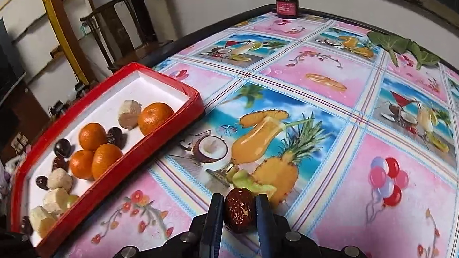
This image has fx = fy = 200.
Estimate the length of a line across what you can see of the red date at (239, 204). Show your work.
True span ~ 2.9 cm
Opposite edges: (239, 187), (239, 233)
Span in pixels = 233 - 187 = 46 px
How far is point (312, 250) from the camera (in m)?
0.069
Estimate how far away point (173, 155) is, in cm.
17.3
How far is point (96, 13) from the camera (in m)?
0.908
